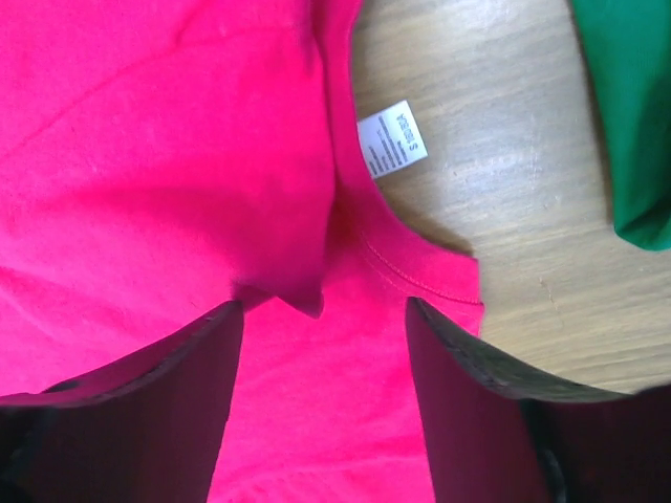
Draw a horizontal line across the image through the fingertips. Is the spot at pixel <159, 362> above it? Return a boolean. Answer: False.
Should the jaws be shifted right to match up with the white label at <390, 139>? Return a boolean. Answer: True
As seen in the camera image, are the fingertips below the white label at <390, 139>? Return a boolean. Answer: True.
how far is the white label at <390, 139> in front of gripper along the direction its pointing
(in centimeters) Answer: 6.4 cm.
